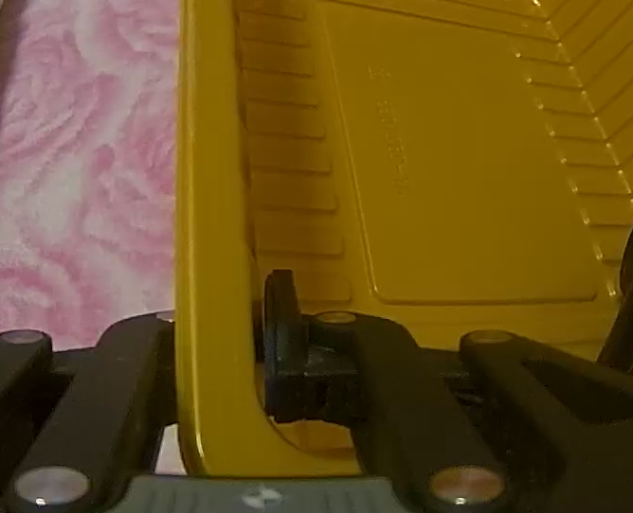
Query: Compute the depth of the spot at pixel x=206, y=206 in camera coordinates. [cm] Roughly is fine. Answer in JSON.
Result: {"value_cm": 12}
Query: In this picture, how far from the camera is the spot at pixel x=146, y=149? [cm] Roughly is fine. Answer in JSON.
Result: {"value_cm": 31}
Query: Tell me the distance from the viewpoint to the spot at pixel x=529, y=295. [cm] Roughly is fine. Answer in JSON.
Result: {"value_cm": 22}
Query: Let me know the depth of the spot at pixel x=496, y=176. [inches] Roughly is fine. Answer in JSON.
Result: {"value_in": 9}
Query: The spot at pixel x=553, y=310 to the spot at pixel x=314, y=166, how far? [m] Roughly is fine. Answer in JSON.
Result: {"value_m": 0.09}
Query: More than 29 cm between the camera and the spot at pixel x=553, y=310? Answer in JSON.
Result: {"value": false}
